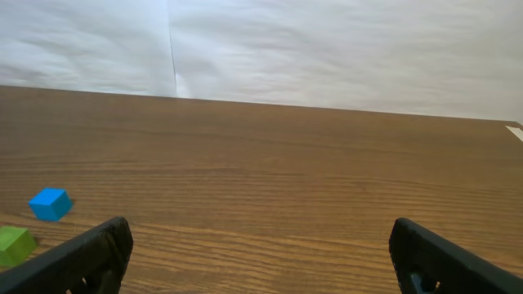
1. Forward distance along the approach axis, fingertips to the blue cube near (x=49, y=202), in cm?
16.0 centimetres
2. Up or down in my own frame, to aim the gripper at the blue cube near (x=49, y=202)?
down
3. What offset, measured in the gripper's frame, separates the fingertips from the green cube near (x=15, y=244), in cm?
left by 23.7 centimetres / down by 12.7 centimetres / forward by 10.4 centimetres
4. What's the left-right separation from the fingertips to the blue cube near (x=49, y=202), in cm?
left by 24.4 centimetres
